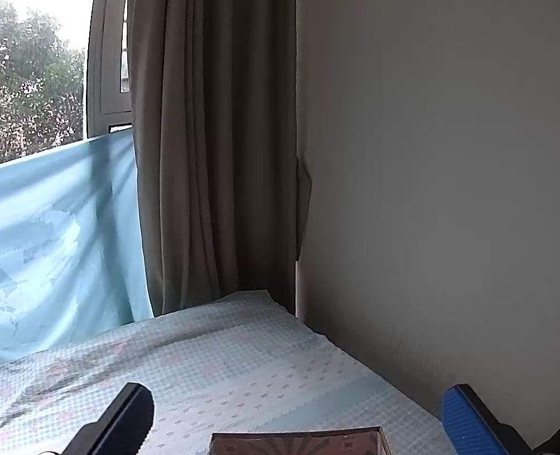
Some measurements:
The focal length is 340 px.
checking depth order, pixel (88, 448) or pixel (25, 384) nearer the camera?
That would be pixel (88, 448).
closest to cam between pixel (236, 414) and pixel (275, 54)?
Pixel (236, 414), by the look of it.
Pixel (458, 297) closer than pixel (80, 247)?
Yep.
